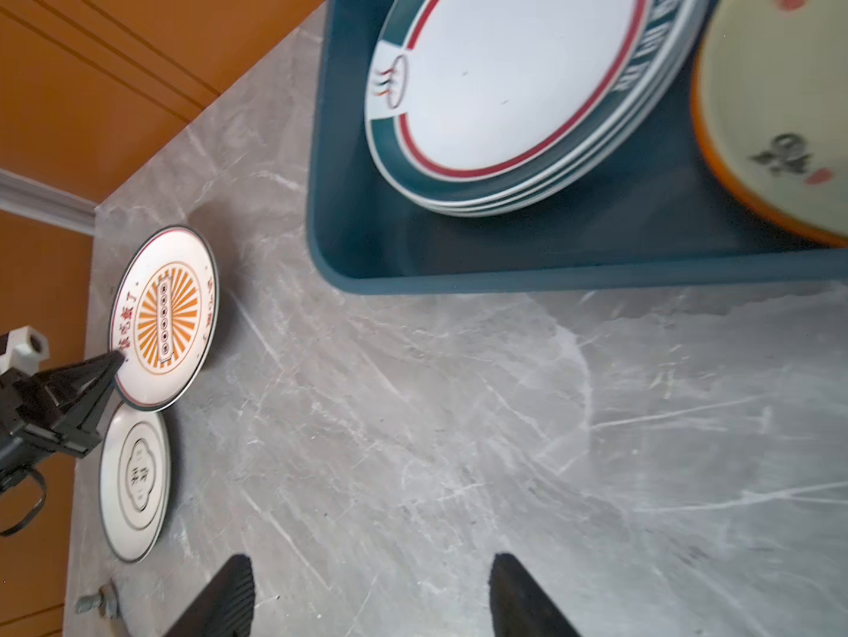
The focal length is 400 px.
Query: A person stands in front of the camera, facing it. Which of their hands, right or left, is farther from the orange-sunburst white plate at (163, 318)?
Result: Left
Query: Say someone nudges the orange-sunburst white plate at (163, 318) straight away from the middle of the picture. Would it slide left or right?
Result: Left
